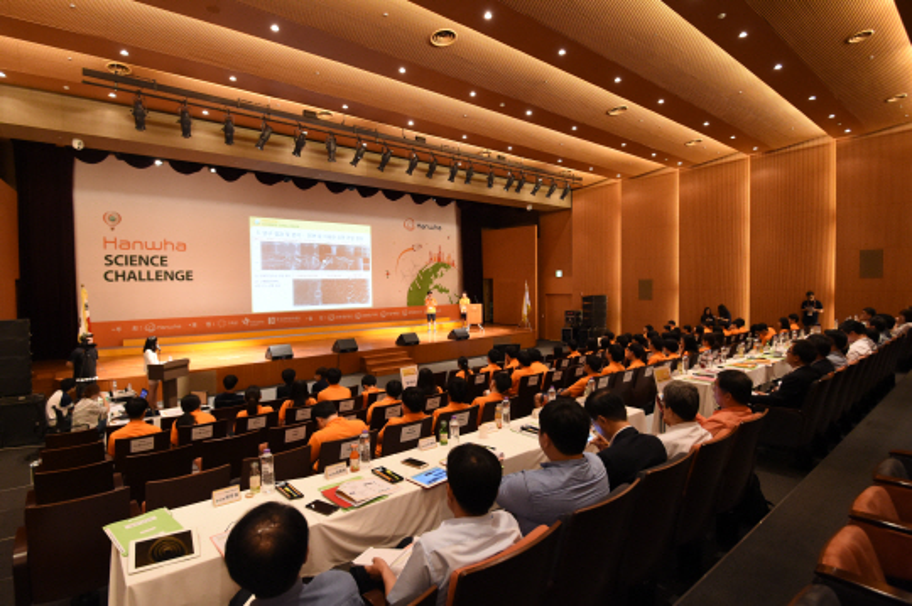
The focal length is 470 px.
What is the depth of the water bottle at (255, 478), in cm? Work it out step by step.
Edges: (255, 460), (254, 495)
Actual size ≈ 17.0 cm
Size in pixels = sqrt((255 - 254)^2 + (495 - 460)^2) = 35 px
Distance = focal length * actual size / size in pixels = 470 * 17.0 / 35 = 228.3 cm
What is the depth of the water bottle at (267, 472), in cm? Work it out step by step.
Edges: (265, 448), (269, 492)
Actual size ≈ 21.9 cm
Size in pixels = sqrt((269 - 265)^2 + (492 - 448)^2) = 44 px
Distance = focal length * actual size / size in pixels = 470 * 21.9 / 44 = 233.9 cm
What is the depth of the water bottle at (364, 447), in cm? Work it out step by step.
Edges: (363, 429), (365, 469)
Actual size ≈ 22.2 cm
Size in pixels = sqrt((365 - 363)^2 + (469 - 429)^2) = 40 px
Distance = focal length * actual size / size in pixels = 470 * 22.2 / 40 = 260.9 cm
